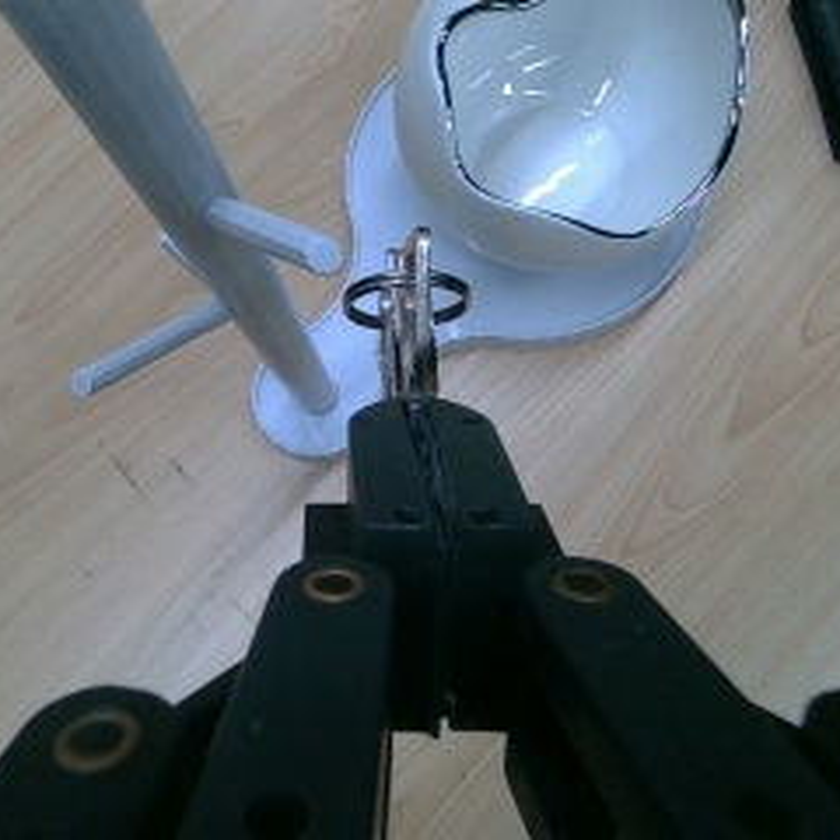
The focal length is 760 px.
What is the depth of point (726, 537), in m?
0.32
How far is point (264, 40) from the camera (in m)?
0.41
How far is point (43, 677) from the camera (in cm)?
34.0
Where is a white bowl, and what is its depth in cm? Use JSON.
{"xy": [568, 96], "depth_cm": 35.5}
